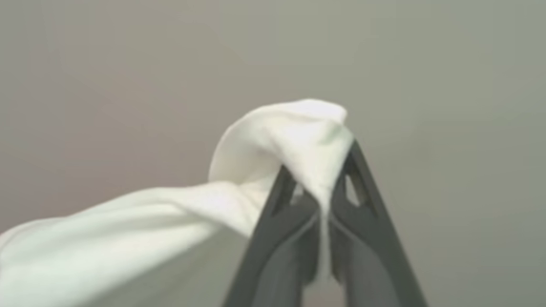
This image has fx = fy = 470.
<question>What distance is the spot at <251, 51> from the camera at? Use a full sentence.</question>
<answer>The estimated depth of the spot at <251, 51> from the camera is 10.1 inches.</answer>
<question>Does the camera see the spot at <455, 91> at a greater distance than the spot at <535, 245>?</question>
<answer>nope</answer>
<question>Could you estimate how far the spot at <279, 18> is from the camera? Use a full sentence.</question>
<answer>The camera is separated from the spot at <279, 18> by 9.6 inches.</answer>
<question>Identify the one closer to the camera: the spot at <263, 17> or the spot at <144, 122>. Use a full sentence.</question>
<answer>For the spot at <263, 17> versus the spot at <144, 122>, closer to the camera is the spot at <263, 17>.</answer>
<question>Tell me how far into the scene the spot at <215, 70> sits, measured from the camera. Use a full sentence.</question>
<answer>The spot at <215, 70> lies at roughly 10.5 inches from the camera.</answer>
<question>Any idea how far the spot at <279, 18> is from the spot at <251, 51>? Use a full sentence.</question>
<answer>In the real scene, the spot at <279, 18> and the spot at <251, 51> are separated by 1.0 inches, point to point.</answer>
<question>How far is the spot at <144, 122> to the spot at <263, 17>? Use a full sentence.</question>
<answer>A straight line from the spot at <144, 122> to the spot at <263, 17> would be 4.1 inches long.</answer>
